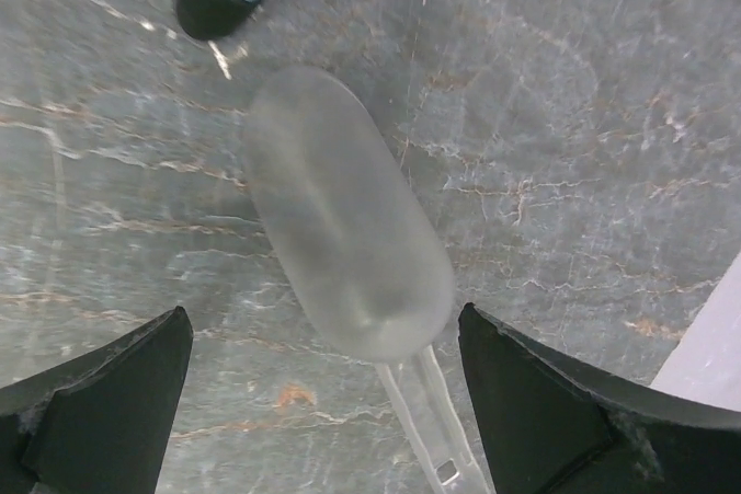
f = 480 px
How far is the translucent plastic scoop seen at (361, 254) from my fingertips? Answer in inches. Something like 1.8 inches.
